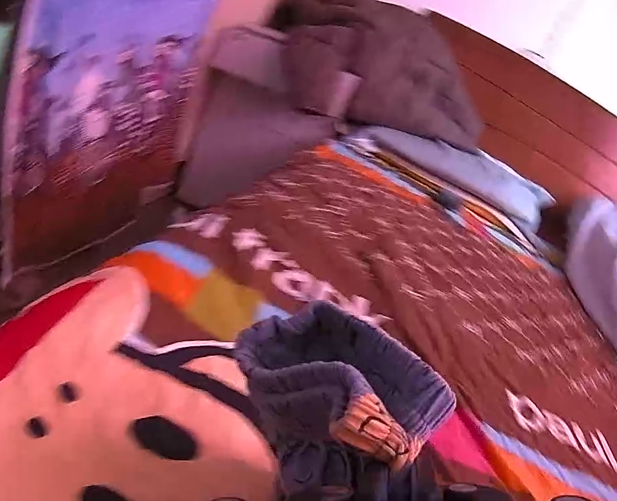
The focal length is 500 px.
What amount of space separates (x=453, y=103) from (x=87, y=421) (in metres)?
1.559

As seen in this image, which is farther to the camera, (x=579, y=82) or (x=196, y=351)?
(x=579, y=82)

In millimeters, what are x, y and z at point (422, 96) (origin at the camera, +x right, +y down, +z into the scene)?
(328, -482, 1461)

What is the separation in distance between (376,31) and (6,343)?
1319 mm

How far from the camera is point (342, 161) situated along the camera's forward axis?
121.1 centimetres

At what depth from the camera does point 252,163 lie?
148.8 cm

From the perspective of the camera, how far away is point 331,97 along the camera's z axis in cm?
129.2

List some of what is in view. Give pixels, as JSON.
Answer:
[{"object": "bedspread", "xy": [460, 258]}]

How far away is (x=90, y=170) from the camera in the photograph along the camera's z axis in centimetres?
91.4

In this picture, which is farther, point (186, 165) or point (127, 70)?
point (186, 165)

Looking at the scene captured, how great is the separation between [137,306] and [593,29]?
1.895 metres

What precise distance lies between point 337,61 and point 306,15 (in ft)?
0.966

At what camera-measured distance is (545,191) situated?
1615mm

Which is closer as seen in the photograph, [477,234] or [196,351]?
[196,351]

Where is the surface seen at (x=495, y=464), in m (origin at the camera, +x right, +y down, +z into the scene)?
(0.173, 0.198, 0.412)

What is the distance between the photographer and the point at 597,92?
1.621m

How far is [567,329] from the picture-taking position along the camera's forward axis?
85.9 centimetres

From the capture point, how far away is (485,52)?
1635mm
